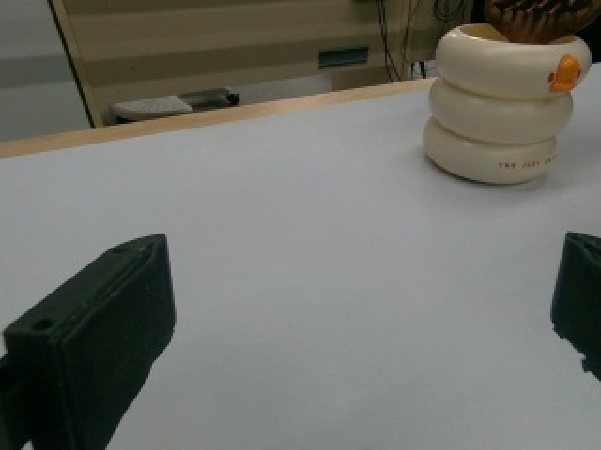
the surface at (25, 60) depth estimate = 44.9 in
measured depth of the surface at (464, 432) = 6.1 in
measured depth of the surface at (154, 299) = 3.3 in
